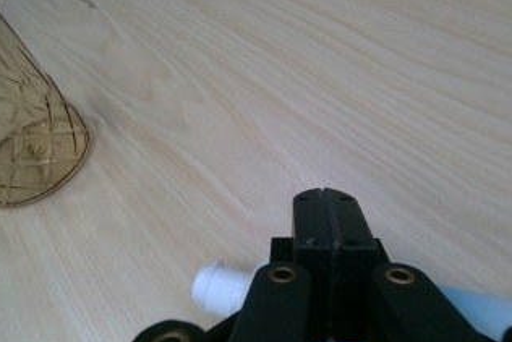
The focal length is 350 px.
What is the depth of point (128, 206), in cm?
18.4
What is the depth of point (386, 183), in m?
0.170
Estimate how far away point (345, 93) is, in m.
0.207
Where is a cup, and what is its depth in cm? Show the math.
Pixel: (15, 133)
Opposite edges: (16, 34), (16, 205)
Apparent size = 205 - 34 = 171 px
True size: about 8.8 cm
Distance = focal length * true size / apparent size = 350 * 8.8 / 171 = 18.0 cm
